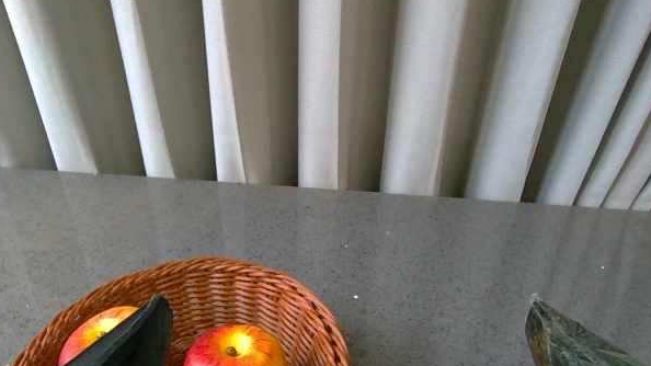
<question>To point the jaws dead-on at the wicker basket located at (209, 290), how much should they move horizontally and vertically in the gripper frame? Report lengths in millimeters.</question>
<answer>97 mm to the left, 191 mm down</answer>
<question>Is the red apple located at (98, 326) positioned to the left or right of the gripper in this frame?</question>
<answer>Left</answer>
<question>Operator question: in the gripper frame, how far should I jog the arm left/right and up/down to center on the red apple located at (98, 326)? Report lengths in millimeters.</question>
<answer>165 mm to the left, 163 mm down</answer>
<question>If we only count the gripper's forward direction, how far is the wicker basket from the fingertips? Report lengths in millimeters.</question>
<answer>241 mm</answer>
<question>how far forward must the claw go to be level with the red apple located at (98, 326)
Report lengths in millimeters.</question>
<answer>166 mm</answer>
